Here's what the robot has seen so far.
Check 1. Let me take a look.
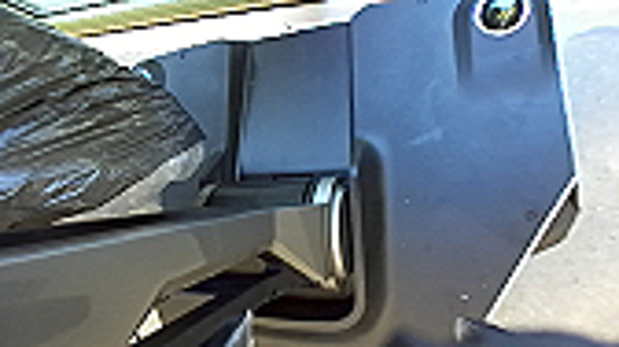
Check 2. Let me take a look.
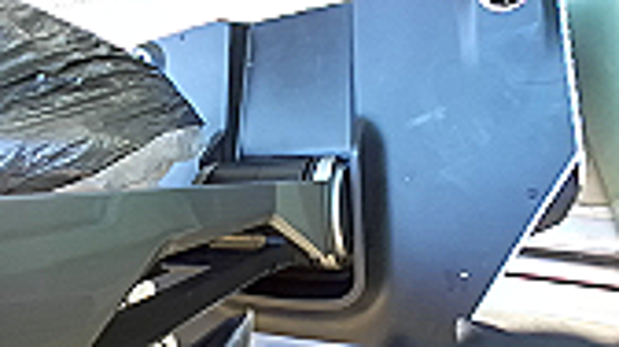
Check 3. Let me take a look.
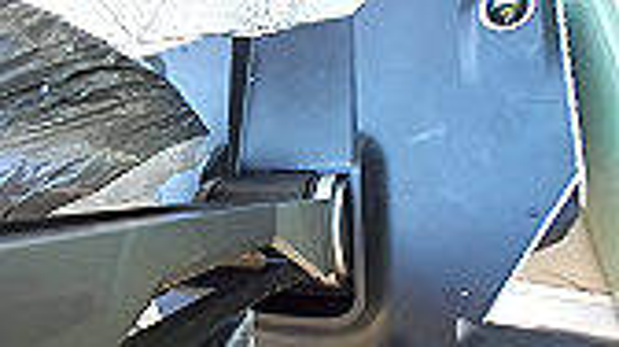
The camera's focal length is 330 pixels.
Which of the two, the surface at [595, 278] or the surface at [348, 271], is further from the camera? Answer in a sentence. When the surface at [595, 278] and the surface at [348, 271] are compared by camera distance, the farther is the surface at [595, 278].
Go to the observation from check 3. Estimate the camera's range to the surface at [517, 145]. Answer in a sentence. The estimated depth of the surface at [517, 145] from the camera is 0.364 m.
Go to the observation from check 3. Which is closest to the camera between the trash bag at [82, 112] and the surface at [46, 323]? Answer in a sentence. Of the surface at [46, 323] and the trash bag at [82, 112], the one nearer the lens is the surface at [46, 323].
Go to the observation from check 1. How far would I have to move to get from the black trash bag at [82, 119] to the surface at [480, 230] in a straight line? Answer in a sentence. The distance from the black trash bag at [82, 119] to the surface at [480, 230] is 0.390 m.
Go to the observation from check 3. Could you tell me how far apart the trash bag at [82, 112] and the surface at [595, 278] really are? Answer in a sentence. A string stretched from the trash bag at [82, 112] to the surface at [595, 278] would measure 0.722 m.
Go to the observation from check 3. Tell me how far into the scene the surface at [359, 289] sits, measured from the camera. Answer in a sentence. The camera sees the surface at [359, 289] at a depth of 0.374 m.
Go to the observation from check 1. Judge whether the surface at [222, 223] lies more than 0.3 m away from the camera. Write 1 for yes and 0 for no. 0
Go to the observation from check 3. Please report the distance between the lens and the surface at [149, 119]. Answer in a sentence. In camera coordinates, the surface at [149, 119] has a depth of 0.274 m.
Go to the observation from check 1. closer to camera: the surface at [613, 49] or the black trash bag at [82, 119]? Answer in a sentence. Out of the surface at [613, 49] and the black trash bag at [82, 119], closest to the camera is the black trash bag at [82, 119].
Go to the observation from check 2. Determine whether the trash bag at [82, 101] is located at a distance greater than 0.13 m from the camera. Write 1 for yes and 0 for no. 1
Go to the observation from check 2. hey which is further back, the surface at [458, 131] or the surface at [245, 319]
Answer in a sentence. Checking the surface at [458, 131] against the surface at [245, 319], the farther from the camera turns out to be the surface at [458, 131].
